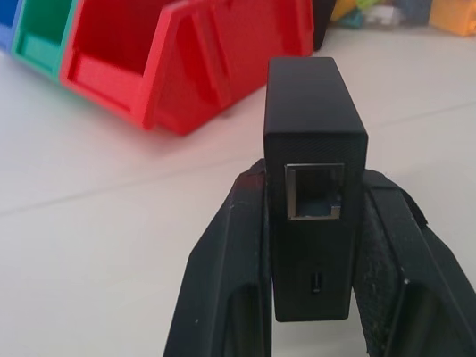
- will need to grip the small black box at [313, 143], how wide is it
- 1.9 cm.
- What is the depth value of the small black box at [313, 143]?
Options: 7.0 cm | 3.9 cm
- 7.0 cm
